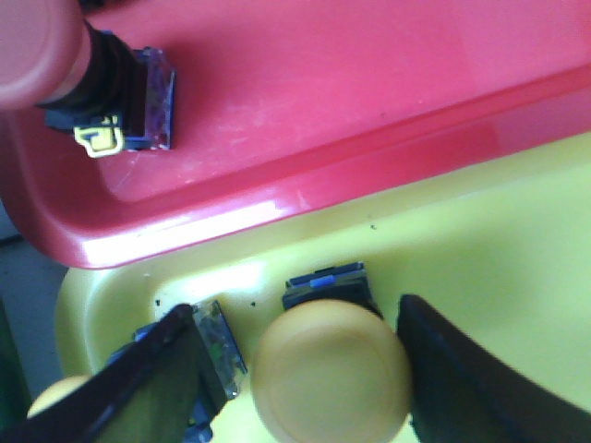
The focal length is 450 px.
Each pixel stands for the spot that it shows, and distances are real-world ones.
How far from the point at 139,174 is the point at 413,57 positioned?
11.8 cm

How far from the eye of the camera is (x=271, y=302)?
0.183 m

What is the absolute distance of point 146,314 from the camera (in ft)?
0.604

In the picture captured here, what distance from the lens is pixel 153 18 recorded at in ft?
0.610

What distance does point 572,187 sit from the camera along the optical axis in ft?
0.560

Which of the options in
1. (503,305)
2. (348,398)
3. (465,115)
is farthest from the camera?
(503,305)

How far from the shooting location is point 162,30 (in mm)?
186

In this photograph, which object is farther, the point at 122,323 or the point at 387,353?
the point at 122,323

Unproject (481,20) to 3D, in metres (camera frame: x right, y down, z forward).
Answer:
(0.071, -0.072, 0.173)

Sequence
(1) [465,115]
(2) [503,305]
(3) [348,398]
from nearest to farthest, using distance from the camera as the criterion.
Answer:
(3) [348,398] → (1) [465,115] → (2) [503,305]

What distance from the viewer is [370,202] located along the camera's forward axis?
0.173 m

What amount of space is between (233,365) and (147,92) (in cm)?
10.3

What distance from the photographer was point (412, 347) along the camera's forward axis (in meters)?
0.102

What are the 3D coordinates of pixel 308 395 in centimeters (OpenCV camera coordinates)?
(0.4, 4.2, 10.4)

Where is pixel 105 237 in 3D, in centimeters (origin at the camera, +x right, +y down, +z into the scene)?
(-6.5, 0.9, 15.8)

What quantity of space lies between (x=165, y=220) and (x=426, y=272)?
0.100 meters

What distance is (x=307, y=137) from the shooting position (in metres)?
0.180

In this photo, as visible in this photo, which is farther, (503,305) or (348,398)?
(503,305)

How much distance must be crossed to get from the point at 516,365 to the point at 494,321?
1.8 centimetres

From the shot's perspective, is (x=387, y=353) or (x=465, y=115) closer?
(x=387, y=353)

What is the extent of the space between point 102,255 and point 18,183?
40mm

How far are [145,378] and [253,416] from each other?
11.9 centimetres

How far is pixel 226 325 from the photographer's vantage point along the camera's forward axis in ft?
0.597
